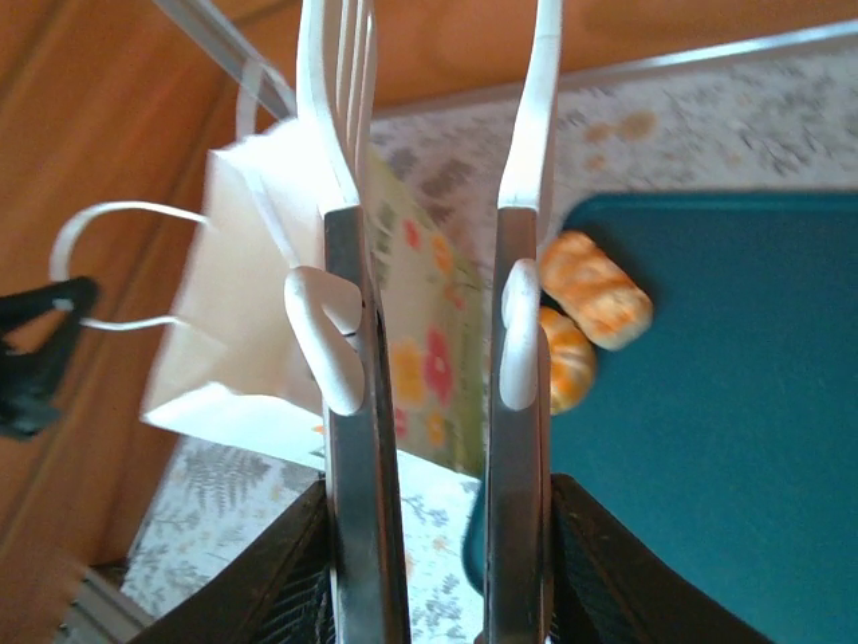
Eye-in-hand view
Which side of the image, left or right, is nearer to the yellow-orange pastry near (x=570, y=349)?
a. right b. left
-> a.
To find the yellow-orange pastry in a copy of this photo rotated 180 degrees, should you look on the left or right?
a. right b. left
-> b.
